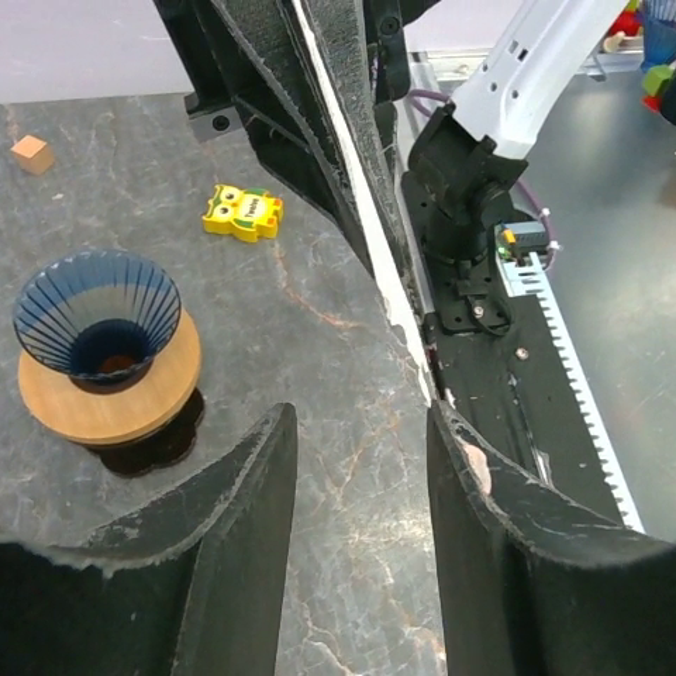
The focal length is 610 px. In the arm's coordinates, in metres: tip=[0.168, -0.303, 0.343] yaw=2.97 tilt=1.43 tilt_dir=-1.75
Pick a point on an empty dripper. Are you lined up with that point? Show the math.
Empty dripper: at (99, 320)
Going straight down, the gripper lands at: (349, 610)
Offset right in the image ≈ -0.176 m
Offset up in the image ≈ 0.171 m
Image right, in the arm's axes = (cos(yaw), sin(yaw)) = (cos(2.97), sin(2.97)) = (-0.985, 0.171)
Image up, in the arm's axes = (-sin(yaw), cos(yaw)) = (-0.171, -0.985)
Move = offset right * image right + offset up * image up = -0.176 * (-0.985, 0.171) + 0.171 * (-0.171, -0.985) = (0.144, -0.199) m
New position = tip + move = (0.168, -0.303) + (0.144, -0.199) = (0.312, -0.502) m
Length of the move = sqrt(0.144^2 + (-0.199)^2) = 0.246 m
Lined up (within 0.02 m)? 0.246 >= 0.02, so no
